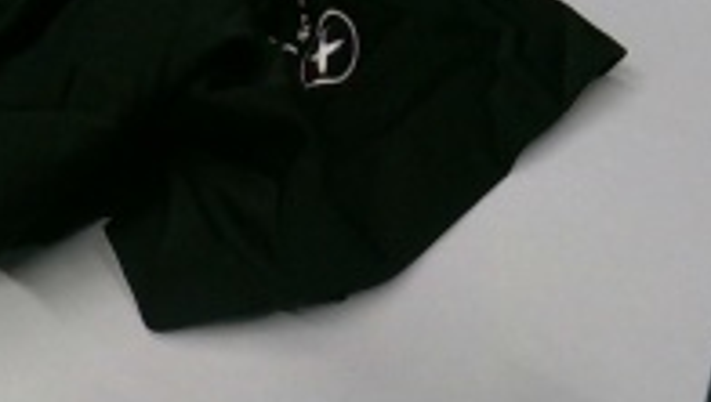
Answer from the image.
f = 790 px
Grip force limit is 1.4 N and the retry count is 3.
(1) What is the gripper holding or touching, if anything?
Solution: No gripper can be seen in the photo, so nothing is visibly being held.
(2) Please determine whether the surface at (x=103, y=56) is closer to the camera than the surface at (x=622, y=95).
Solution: yes
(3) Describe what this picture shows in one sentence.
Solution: A dark, nearly black-green piece of fabric with a small white printed or stitched design lies slightly crumpled on a plain pale grey surface.
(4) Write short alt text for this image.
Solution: Dark fabric with a small white emblem on a light surface.
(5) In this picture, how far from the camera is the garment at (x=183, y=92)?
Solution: roughly 193 mm
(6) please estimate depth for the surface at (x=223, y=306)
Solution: roughly 185 mm
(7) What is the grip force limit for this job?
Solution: 1.4 N
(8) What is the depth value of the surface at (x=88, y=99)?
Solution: roughly 188 mm
